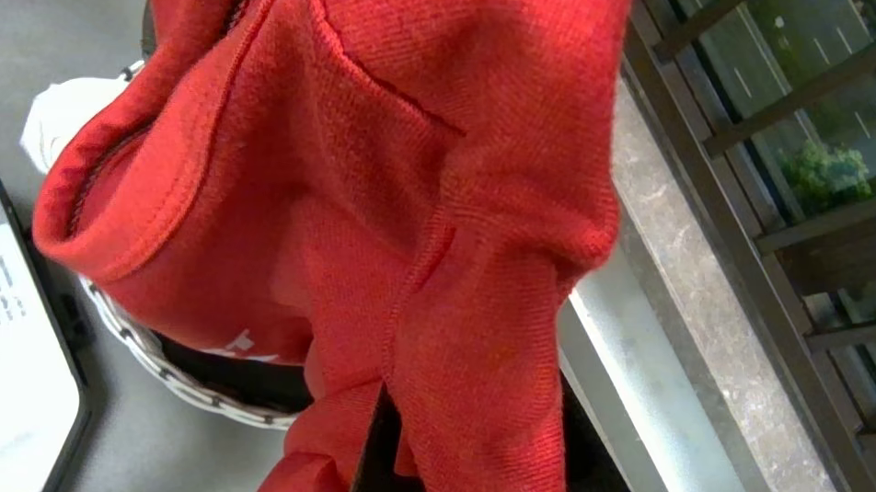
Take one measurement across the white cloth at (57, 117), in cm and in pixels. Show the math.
Physical span ≈ 7.7 cm
Edges: (26, 151), (93, 78)
Apparent span = √((93 − 26)² + (151 − 78)²) = 99 px
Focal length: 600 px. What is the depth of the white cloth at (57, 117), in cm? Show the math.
Depth = focal length × physical span / apparent span = 600 × 7.7 / 99 = 46.7 cm
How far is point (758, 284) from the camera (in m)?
0.674
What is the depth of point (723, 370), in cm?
65.9
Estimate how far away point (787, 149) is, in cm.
64.7
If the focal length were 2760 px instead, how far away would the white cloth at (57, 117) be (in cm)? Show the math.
Depth = focal length × physical span / apparent span = 2760 × 7.7 / 99 = 214.7 cm
